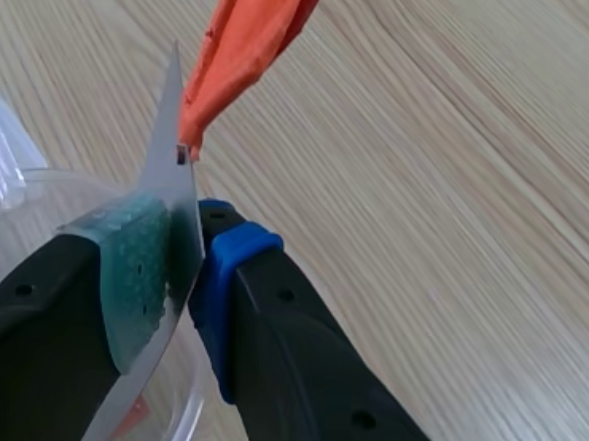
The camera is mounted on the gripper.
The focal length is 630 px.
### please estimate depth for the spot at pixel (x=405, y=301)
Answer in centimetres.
23.2

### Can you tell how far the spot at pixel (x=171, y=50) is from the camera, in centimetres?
27.7

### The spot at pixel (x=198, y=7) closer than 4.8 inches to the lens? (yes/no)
no

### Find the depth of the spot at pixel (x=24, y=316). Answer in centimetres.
8.0

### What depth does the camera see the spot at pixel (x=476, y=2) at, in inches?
11.2

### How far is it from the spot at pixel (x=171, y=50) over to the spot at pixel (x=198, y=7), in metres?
0.026

